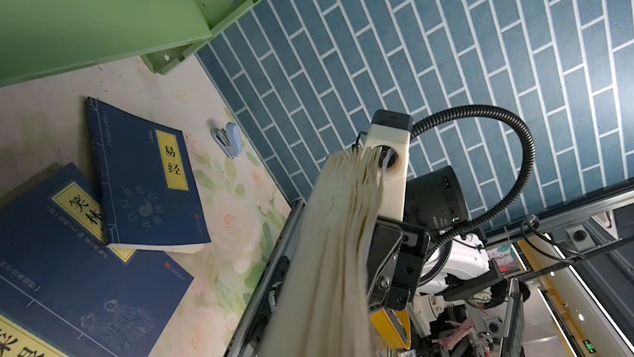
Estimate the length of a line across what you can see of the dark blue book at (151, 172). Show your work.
Real size ≈ 12.9 cm
Edges: (99, 181), (190, 166)
Apparent size = √((190 − 99)² + (181 − 166)²) = 92 px
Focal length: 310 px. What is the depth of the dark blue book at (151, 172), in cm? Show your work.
Distance = focal length × real size ÷ apparent size = 310 × 12.9 ÷ 92 = 43.5 cm
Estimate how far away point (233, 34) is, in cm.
67.5
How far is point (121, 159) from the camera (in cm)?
39.2
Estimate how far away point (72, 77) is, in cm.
39.0
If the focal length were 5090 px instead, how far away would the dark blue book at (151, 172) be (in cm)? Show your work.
Distance = focal length × real size ÷ apparent size = 5090 × 12.9 ÷ 92 = 713.7 cm
